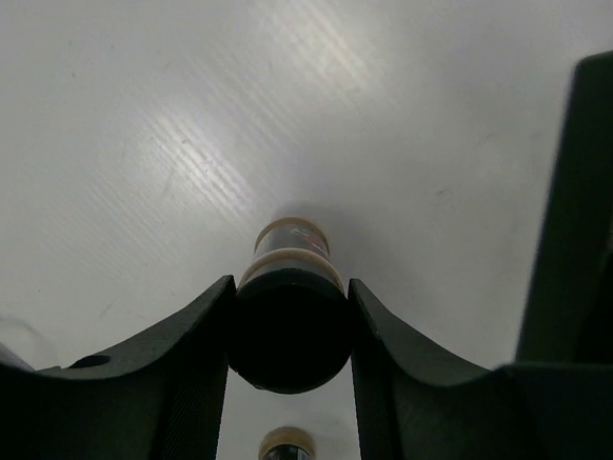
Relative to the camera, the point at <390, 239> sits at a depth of 9.5 inches.
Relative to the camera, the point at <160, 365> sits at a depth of 2.9 inches.
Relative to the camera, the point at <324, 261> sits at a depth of 5.5 inches.
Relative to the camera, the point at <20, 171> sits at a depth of 9.1 inches.
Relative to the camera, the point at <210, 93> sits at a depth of 8.7 inches.
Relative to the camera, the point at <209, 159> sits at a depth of 9.0 inches.
